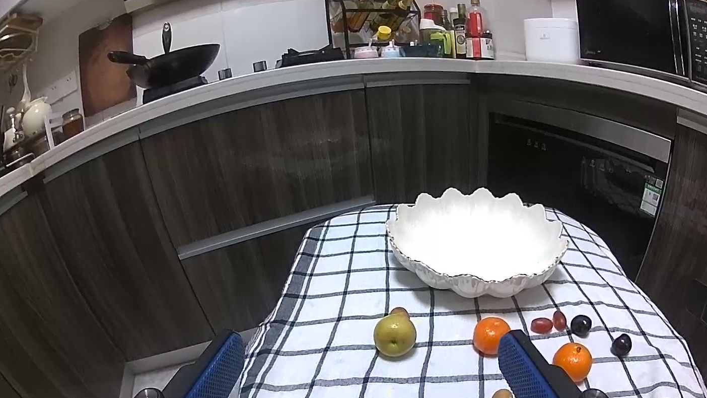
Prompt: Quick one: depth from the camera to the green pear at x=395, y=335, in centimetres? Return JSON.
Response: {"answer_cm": 32.2}

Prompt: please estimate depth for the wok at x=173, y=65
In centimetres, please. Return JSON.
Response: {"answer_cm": 63.8}

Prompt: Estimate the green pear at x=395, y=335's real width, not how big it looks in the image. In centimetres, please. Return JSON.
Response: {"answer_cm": 4.8}

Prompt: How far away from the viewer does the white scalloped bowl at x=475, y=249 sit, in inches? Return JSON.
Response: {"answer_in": 20.1}

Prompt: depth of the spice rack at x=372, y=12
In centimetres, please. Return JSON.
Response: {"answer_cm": 94.8}

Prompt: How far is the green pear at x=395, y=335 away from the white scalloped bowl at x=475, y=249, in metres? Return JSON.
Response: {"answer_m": 0.260}

